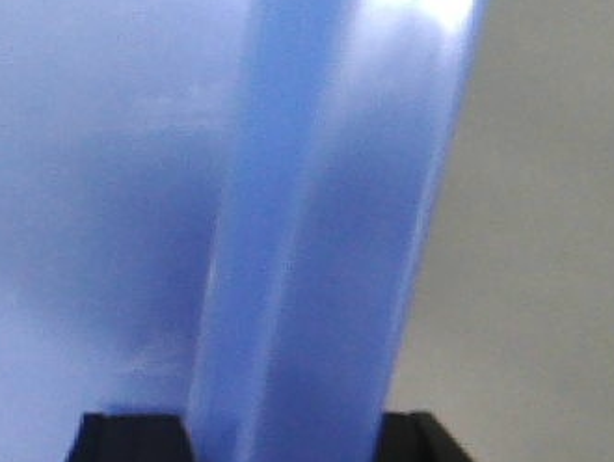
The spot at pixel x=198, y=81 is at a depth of 13.7 cm.
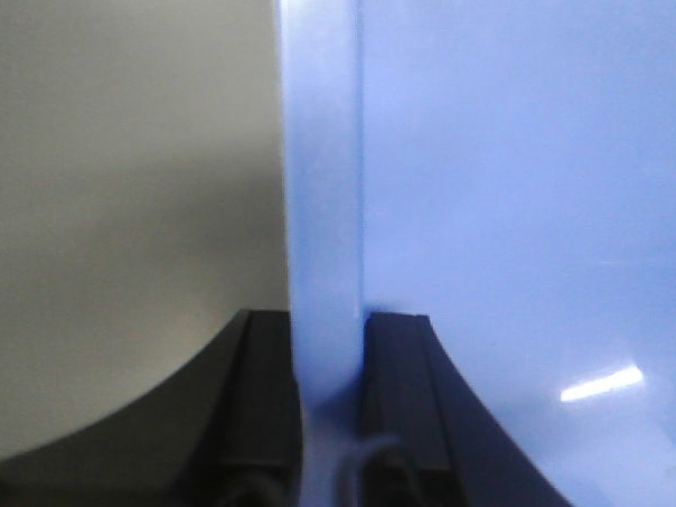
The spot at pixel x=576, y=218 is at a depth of 14.8 cm.
